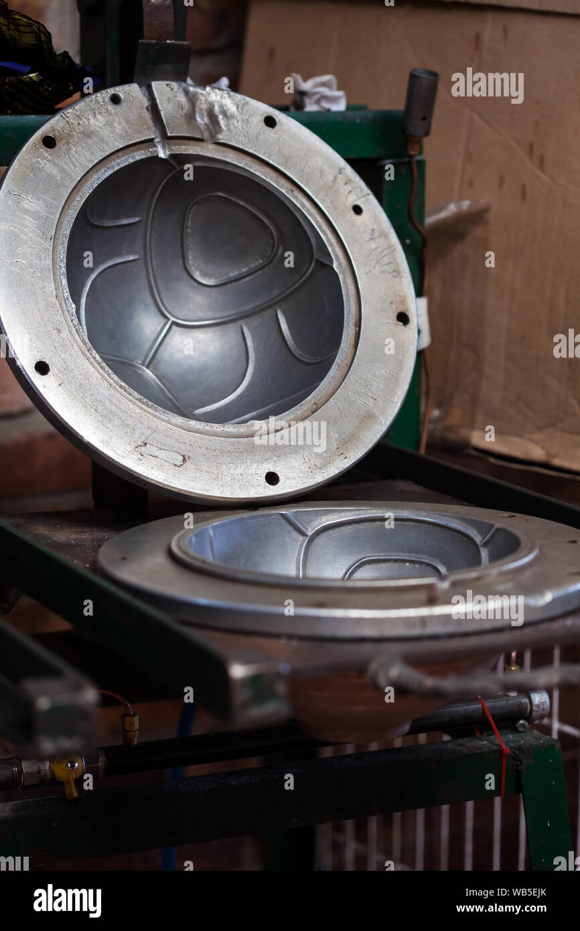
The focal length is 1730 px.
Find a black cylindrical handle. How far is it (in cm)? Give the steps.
Location: (420, 102)
Endpoints: (414, 136), (424, 68)
Apparent span = √((424 − 414)² + (136 − 68)²) = 69 px
Real span ≈ 6.0 cm
Depth = focal length × real span ÷ apparent span = 1730 × 6.0 ÷ 69 = 150.4 cm
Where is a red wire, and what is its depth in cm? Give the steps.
Location: (501, 745)
Endpoints: (482, 698), (505, 794)
Apparent span = √((505 − 482)² + (794 − 698)²) = 99 px
Real span ≈ 7.8 cm
Depth = focal length × real span ÷ apparent span = 1730 × 7.8 ÷ 99 = 136.3 cm
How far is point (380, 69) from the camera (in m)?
1.81
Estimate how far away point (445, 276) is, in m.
1.80
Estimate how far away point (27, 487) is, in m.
1.84
